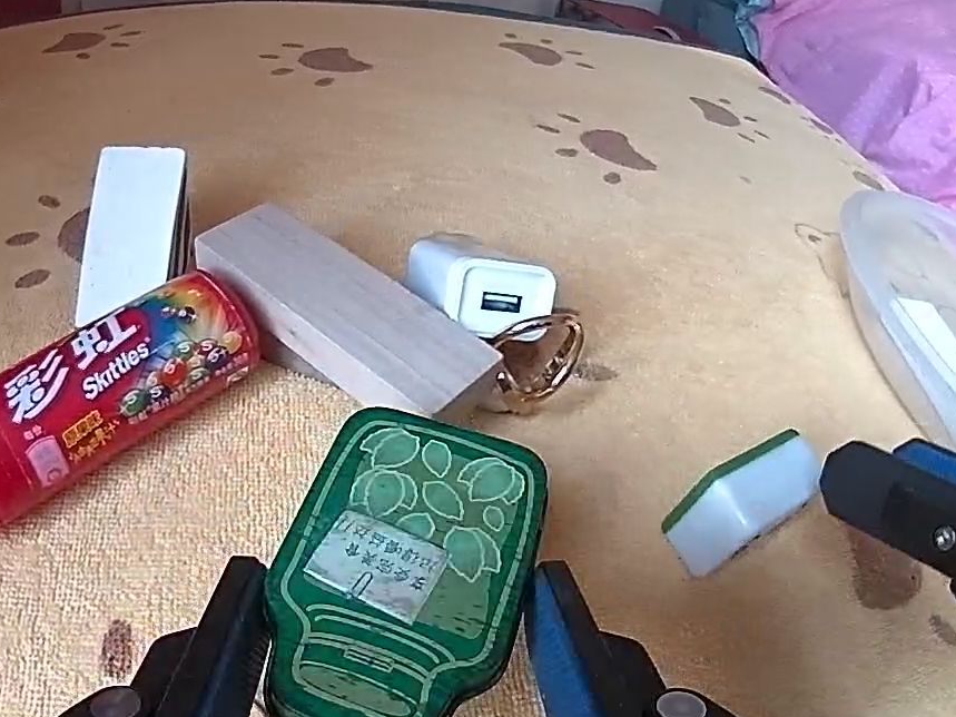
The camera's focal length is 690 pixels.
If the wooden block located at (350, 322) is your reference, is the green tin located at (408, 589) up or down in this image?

down

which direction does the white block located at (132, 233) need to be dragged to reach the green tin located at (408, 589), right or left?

right

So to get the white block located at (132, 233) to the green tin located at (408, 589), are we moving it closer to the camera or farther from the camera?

closer

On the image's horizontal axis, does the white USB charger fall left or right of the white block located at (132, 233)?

right

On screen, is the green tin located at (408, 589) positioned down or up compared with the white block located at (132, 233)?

down

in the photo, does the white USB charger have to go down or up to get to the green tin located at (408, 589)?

down

